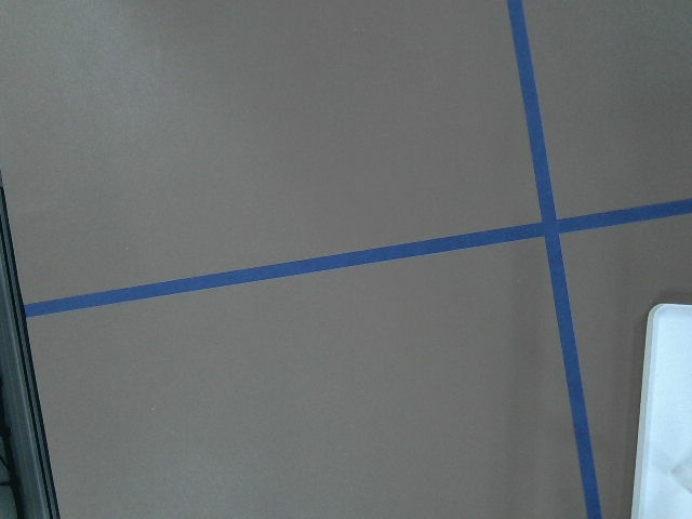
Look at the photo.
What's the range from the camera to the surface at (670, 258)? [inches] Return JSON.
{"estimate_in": 13.7}

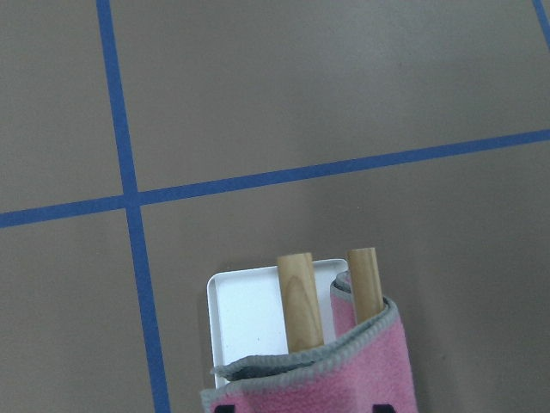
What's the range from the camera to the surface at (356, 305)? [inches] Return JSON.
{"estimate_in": 7.5}

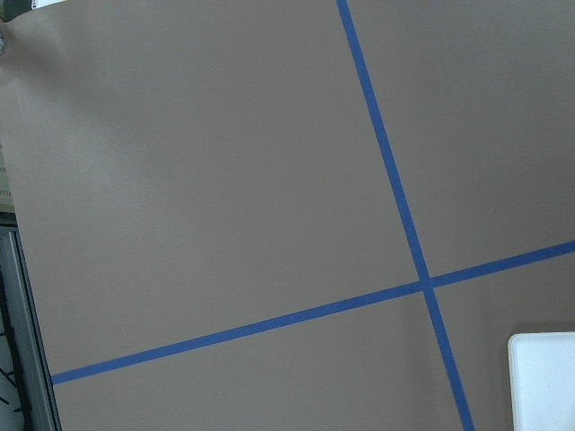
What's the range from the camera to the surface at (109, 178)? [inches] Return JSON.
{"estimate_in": 17.5}

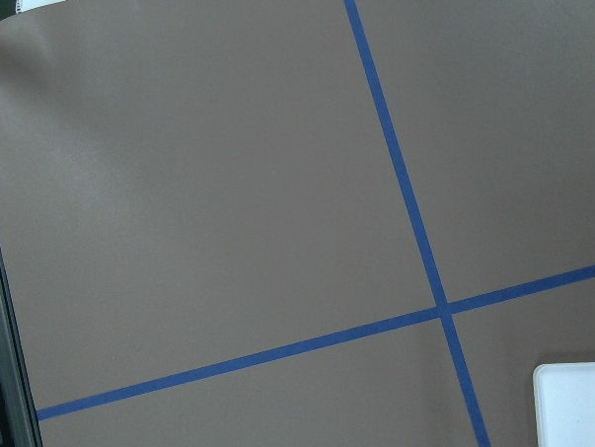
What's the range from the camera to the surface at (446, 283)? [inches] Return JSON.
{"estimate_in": 16.0}

